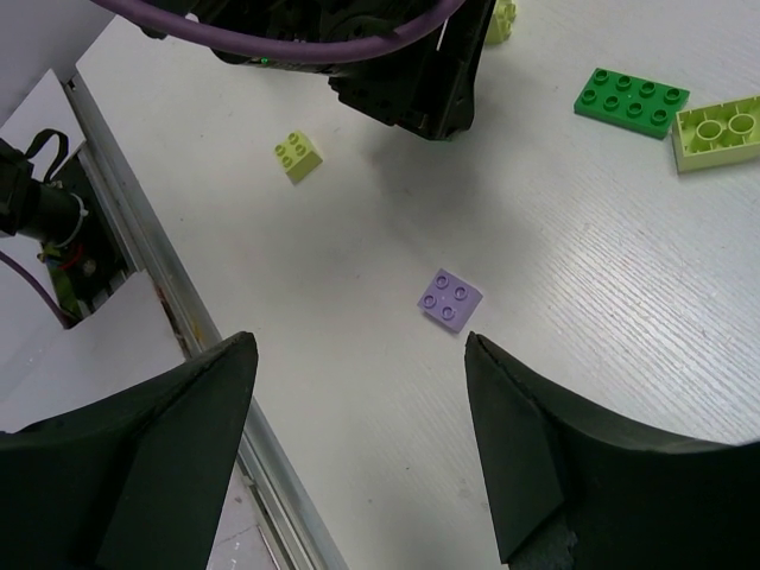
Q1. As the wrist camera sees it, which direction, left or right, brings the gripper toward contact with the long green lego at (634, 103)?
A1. right

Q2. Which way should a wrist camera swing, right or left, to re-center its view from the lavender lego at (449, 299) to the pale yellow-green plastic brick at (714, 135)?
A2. right

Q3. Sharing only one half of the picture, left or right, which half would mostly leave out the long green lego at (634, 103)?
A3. left

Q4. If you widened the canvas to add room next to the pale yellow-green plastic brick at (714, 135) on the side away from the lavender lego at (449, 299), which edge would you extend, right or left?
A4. right

